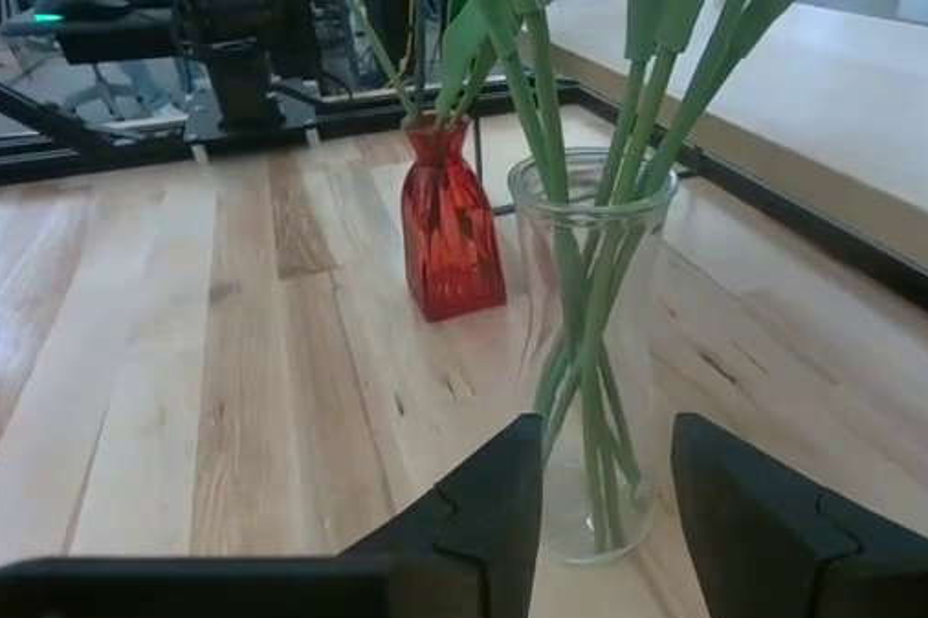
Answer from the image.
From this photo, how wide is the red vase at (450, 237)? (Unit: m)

0.052

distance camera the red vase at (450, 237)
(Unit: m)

0.342

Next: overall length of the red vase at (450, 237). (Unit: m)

0.113

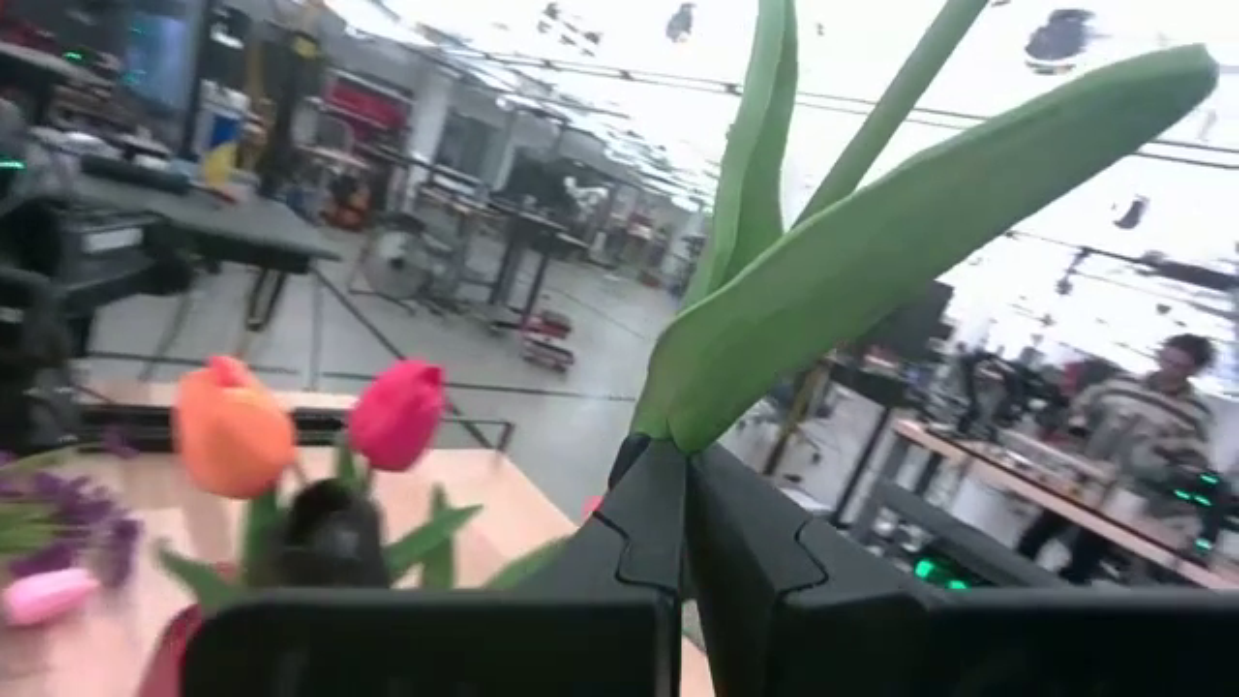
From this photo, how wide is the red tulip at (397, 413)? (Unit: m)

0.032

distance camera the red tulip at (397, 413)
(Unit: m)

0.254

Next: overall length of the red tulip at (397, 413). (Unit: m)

0.046

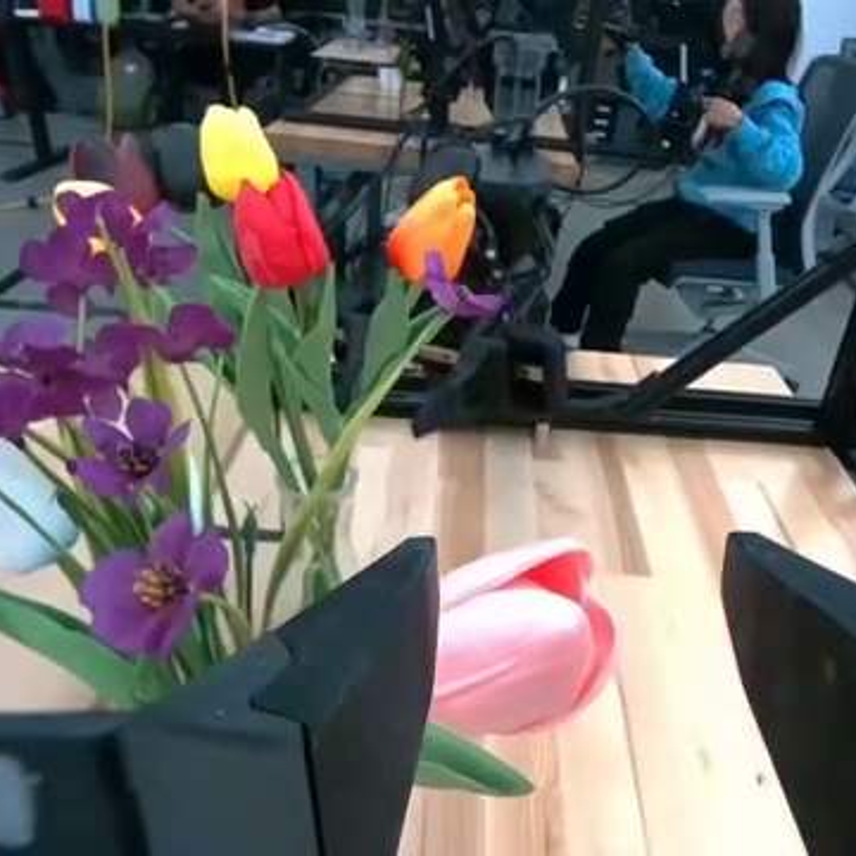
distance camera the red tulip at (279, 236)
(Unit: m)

0.317

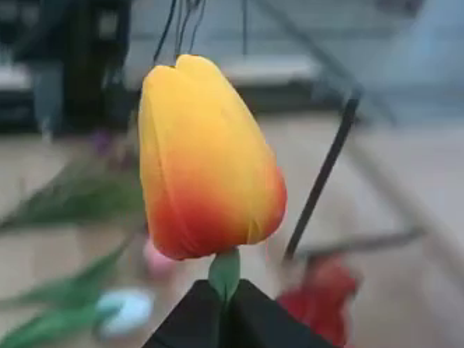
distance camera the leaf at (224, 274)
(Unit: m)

0.102

